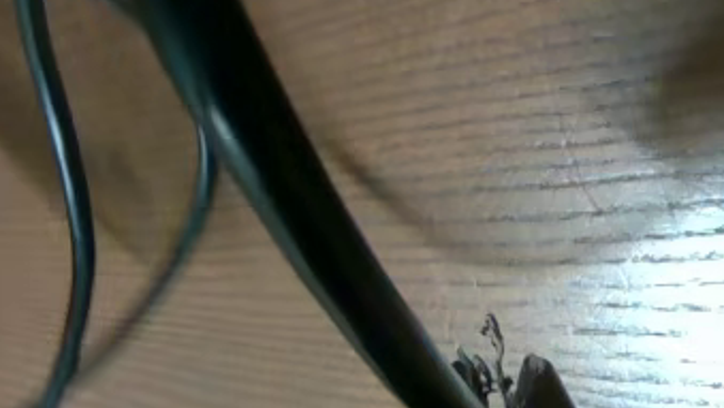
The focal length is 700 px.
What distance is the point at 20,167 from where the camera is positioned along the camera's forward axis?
0.25 meters

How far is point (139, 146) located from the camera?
21.0 centimetres

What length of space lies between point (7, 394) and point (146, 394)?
0.11 meters

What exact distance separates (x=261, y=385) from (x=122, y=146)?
0.268 ft

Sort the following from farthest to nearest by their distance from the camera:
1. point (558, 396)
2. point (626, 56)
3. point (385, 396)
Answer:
point (385, 396) → point (626, 56) → point (558, 396)

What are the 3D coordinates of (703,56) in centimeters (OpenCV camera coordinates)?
(5.7, -2.5, 10.7)

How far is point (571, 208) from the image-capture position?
13.3 cm

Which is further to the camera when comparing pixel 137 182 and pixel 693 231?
pixel 137 182

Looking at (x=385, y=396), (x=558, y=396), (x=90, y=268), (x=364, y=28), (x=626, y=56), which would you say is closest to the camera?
(x=558, y=396)

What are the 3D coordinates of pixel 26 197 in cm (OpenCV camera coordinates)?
(-11.3, -0.3, 26.0)

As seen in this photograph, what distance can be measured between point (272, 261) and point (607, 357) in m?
0.09

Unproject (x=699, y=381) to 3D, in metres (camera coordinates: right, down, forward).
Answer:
(0.067, 0.035, 0.129)

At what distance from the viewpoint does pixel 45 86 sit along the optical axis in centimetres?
22.7

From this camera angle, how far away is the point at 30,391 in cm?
32.1

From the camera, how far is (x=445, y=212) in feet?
0.50

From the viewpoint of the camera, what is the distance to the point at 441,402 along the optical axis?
72 millimetres

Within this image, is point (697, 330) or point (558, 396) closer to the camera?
point (558, 396)

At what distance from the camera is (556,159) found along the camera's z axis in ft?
0.43

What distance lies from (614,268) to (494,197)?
0.03m

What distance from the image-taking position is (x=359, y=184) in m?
0.17

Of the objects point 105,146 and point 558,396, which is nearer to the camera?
point 558,396

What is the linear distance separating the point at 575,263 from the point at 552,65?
41mm
